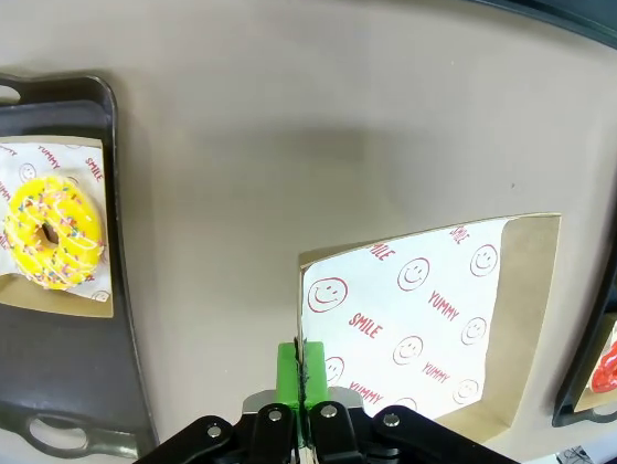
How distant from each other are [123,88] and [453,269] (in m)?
0.266

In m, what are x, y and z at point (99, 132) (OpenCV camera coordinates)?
(-0.165, -0.080, 0.281)

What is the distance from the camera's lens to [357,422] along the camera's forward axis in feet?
0.328

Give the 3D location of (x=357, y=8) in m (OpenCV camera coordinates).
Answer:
(0.037, -0.172, 0.274)

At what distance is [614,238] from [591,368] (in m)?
0.162

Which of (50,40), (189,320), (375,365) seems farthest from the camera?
(189,320)

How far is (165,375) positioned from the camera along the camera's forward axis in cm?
36.0

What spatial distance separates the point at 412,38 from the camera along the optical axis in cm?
28.5

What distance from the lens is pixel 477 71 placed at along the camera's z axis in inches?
11.70

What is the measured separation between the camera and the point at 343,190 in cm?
32.0

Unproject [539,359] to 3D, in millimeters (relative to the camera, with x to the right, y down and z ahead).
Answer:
(275, 151, 406)

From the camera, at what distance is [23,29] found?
24.5 cm

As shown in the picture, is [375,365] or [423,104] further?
[423,104]

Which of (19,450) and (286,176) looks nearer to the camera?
(286,176)

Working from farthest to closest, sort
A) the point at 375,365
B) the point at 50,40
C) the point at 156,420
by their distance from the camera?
the point at 156,420 > the point at 50,40 > the point at 375,365

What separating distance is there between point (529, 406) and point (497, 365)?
1.077ft

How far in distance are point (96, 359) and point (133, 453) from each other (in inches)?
5.05

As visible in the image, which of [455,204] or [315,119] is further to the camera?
[455,204]

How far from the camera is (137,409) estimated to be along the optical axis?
1.209 feet

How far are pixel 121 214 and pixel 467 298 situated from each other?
26.7cm

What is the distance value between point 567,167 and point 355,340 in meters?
0.305

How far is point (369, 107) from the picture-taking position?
0.300 metres

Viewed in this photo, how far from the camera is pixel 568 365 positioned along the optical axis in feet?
1.369
